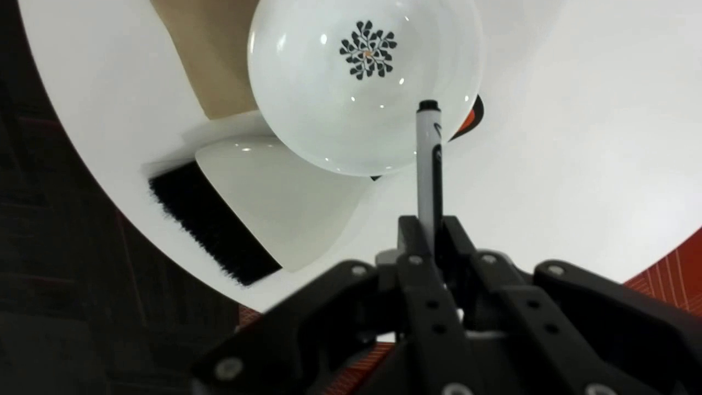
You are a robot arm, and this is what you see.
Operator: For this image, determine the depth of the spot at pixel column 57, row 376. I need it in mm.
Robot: around 1766 mm
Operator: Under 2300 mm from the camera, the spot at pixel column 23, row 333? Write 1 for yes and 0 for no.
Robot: 1
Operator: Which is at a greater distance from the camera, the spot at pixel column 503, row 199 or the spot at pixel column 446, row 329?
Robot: the spot at pixel column 503, row 199
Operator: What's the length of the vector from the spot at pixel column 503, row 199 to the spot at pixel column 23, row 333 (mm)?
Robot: around 1997 mm
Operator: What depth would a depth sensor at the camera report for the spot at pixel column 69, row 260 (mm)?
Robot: around 1413 mm
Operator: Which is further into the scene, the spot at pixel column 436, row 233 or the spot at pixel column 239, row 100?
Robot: the spot at pixel column 239, row 100
